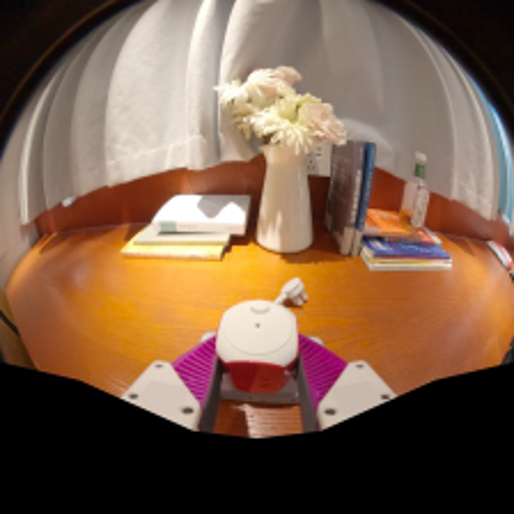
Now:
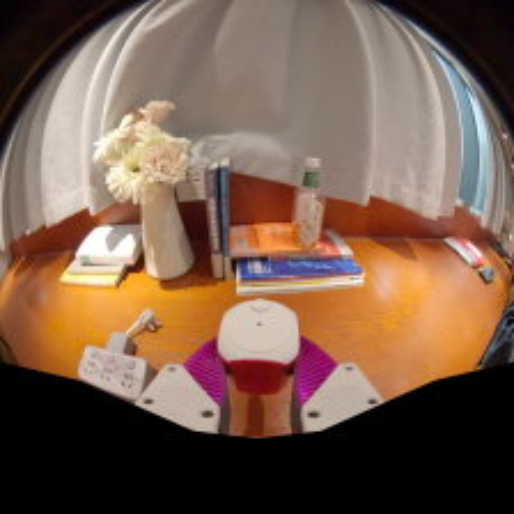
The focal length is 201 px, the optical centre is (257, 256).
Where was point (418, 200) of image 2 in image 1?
[478, 202]
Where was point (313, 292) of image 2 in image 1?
[423, 271]
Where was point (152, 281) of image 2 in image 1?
[268, 254]
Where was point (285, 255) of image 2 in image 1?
[399, 237]
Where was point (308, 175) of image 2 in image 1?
[418, 167]
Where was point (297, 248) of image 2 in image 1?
[407, 232]
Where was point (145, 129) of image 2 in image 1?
[284, 87]
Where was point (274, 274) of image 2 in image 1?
[397, 252]
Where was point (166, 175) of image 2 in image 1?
[333, 134]
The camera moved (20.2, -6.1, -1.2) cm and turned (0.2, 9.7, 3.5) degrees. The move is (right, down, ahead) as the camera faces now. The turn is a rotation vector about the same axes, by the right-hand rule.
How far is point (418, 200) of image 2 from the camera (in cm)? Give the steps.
Match in image 1: (478, 202)
Lens distortion: too large to triangulate
Estimated depth ≈ 41.4 cm
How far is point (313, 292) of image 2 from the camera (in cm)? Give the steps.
Match in image 1: (423, 271)
Lens distortion: too large to triangulate
Estimated depth ≈ 40.7 cm
